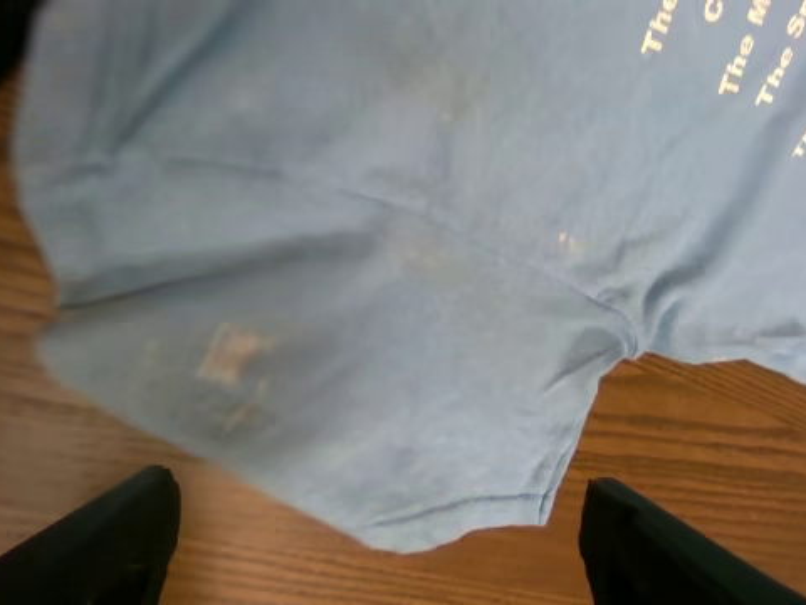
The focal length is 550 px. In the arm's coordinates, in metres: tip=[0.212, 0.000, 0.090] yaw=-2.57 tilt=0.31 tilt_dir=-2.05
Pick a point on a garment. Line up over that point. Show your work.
Garment: at (392, 207)
Going straight down, the gripper lands at: (302, 314)
Gap right in the image ~ 0.031 m
Gap up in the image ~ 0.036 m
Image right, in the arm's axes = (cos(yaw), sin(yaw)) = (cos(-2.57), sin(-2.57)) = (-0.841, -0.541)
Image up, in the arm's axes = (-sin(yaw), cos(yaw)) = (0.541, -0.841)
Move = gap right * image right + gap up * image up = 0.031 * (-0.841, -0.541) + 0.036 * (0.541, -0.841) = (-0.007, -0.047) m
Goal = tip + move = (0.212, 0.000) + (-0.007, -0.047) = (0.205, -0.047) m
Length of the move = sqrt((-0.007)**2 + (-0.047)**2) = 0.048 m
Already lined up (within 0.02 m)? 0.048 >= 0.02, so no
